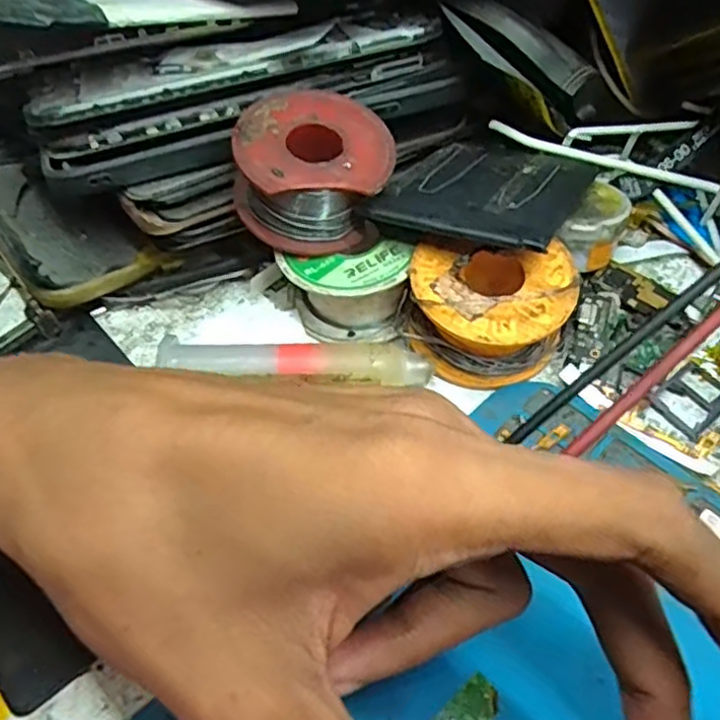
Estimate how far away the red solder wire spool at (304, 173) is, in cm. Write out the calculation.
Edge pixels: (313, 90), (313, 256)
Physical span ≈ 5.6 cm
Span in pixels = 256 - 90 = 166 px
Focal length ≈ 680 px
Depth = focal length × physical span / span in pixels = 680 × 5.6 / 166 = 22.9 cm
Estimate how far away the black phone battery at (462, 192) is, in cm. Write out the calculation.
Edge pixels: (358, 212), (596, 169)
Physical span ≈ 8.6 cm
Span in pixels = √((596 - 358)² + (212 - 169)²) = 242 px
Depth = focal length × physical span / span in pixels = 680 × 8.6 / 242 = 24.2 cm
